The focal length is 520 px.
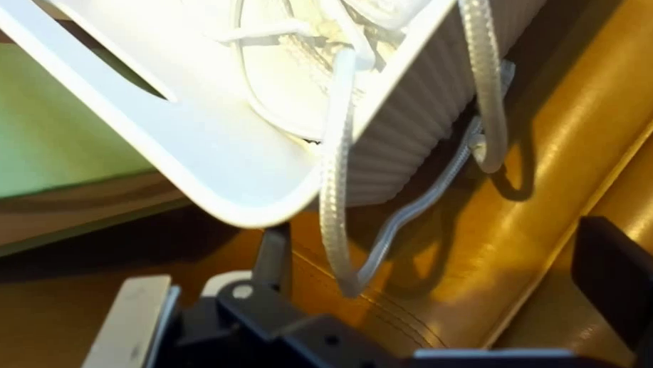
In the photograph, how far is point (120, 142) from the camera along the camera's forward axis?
8.93 inches

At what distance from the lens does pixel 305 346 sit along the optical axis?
0.294ft

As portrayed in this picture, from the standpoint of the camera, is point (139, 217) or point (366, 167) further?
point (139, 217)

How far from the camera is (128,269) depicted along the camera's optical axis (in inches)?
9.21

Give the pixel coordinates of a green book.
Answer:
(8, 118)

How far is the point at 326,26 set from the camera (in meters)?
0.310

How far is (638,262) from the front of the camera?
0.125 metres

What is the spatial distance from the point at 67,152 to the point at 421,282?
18.1 centimetres

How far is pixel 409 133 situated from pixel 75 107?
147mm

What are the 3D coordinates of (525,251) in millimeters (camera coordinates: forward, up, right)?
(273, -36, 105)

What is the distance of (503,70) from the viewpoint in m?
0.280

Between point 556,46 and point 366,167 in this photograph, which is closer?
point 366,167

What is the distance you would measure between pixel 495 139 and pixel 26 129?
0.573 feet

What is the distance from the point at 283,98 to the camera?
0.324 meters

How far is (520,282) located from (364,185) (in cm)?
12.0

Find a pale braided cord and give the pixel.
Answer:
(332, 189)

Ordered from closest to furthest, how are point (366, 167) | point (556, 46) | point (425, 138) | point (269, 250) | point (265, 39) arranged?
point (269, 250)
point (366, 167)
point (425, 138)
point (556, 46)
point (265, 39)

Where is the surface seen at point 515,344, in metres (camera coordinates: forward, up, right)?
(0.270, -0.083, 0.098)

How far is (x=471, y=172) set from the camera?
0.934ft
